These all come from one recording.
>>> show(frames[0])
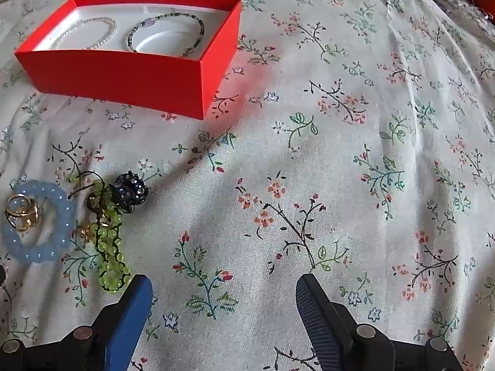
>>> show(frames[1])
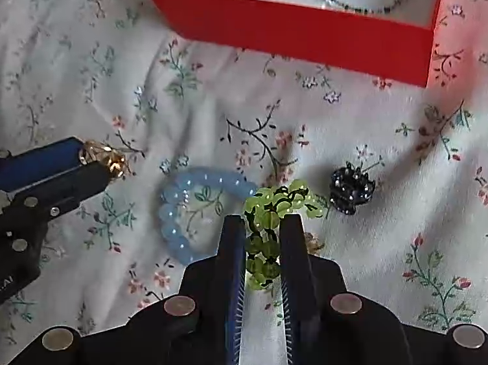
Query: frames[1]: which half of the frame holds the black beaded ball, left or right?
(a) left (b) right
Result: (b)
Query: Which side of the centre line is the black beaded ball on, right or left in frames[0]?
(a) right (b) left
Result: (b)
